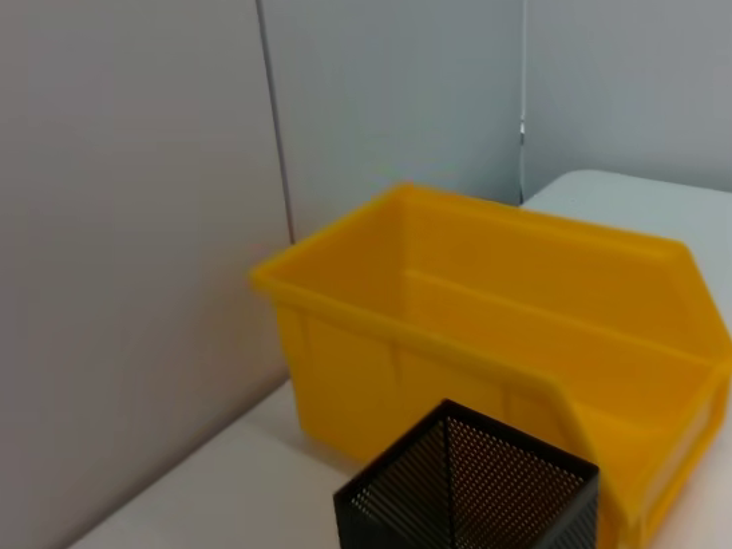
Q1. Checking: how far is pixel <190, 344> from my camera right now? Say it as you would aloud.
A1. Forty-nine centimetres

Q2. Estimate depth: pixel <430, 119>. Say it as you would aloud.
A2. Sixty-nine centimetres

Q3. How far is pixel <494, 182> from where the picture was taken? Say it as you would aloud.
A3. Eighty-five centimetres

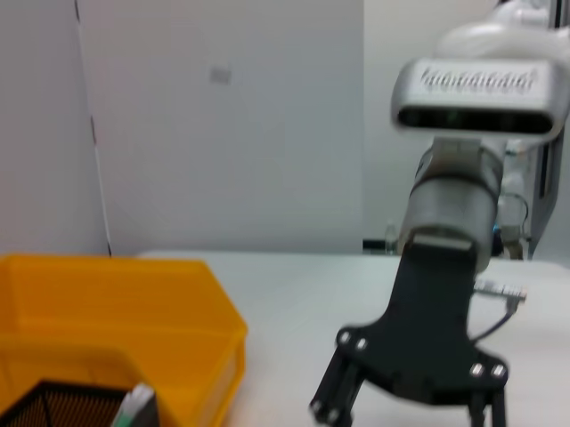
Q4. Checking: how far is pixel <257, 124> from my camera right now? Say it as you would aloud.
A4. Seventy-nine centimetres

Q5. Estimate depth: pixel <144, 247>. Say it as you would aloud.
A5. Eighty-eight centimetres

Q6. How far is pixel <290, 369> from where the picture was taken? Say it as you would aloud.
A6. Fifty centimetres

